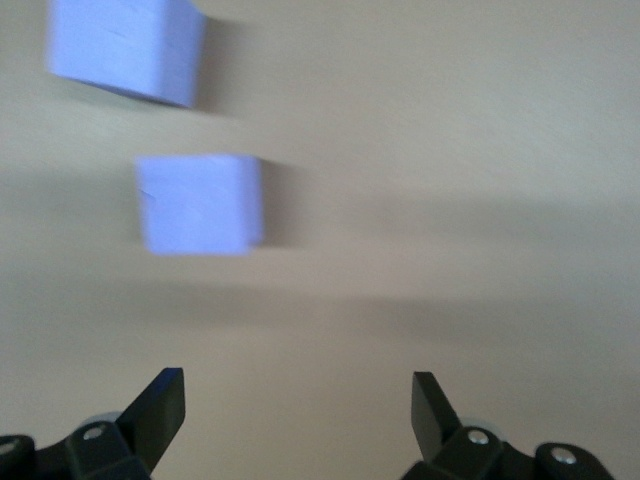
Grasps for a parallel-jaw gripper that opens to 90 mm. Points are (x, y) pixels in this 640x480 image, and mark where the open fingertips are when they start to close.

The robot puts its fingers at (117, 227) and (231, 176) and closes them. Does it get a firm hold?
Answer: No

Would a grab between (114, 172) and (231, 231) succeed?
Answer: No

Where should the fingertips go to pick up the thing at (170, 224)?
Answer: [[202, 144], [204, 257]]

